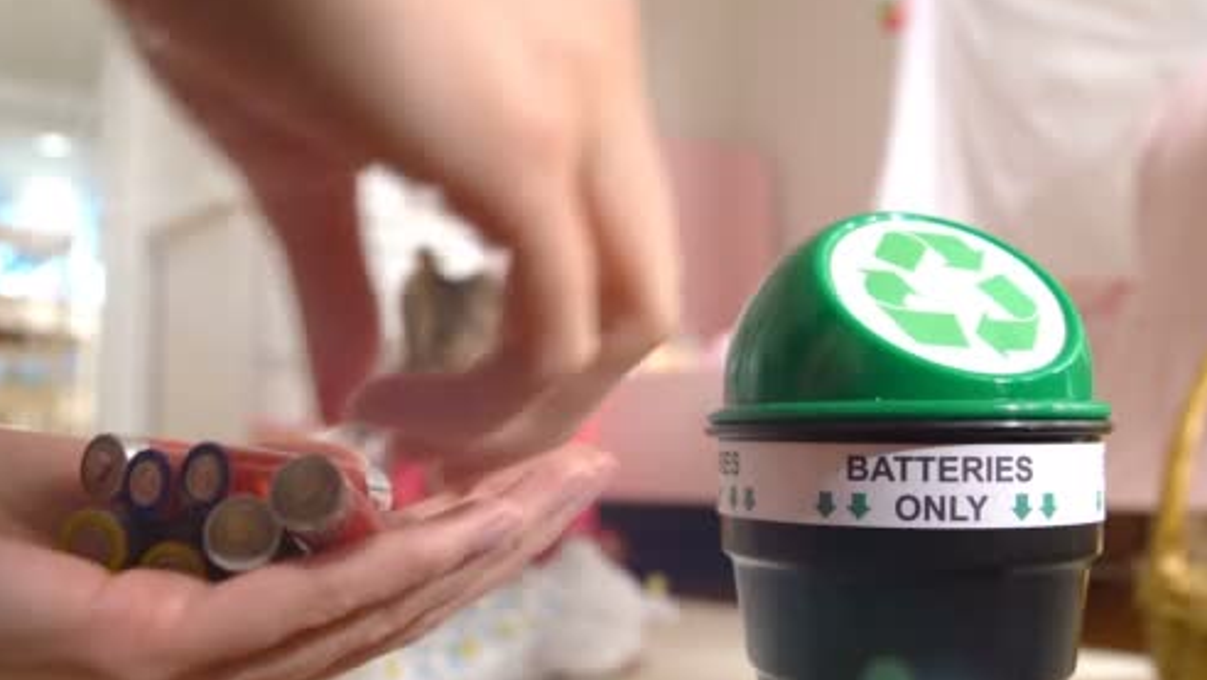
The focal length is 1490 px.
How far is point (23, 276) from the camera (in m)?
0.383
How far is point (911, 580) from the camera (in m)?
0.342
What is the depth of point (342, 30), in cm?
32.1
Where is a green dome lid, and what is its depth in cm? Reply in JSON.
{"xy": [908, 330], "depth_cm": 34.7}
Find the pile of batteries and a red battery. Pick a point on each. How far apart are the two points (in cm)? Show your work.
Pile of batteries: pixel (217, 504), depth ≈ 32.0 cm
Red battery: pixel (234, 472), depth ≈ 32.3 cm
Gap in the image plane ≈ 0.7 cm
Depth gap = 32.3 − 32.0 = 0.3 cm
Total distance = √(gap in the image plane² + depth gap²) = √(0.7² + 0.3²) = 0.8 cm
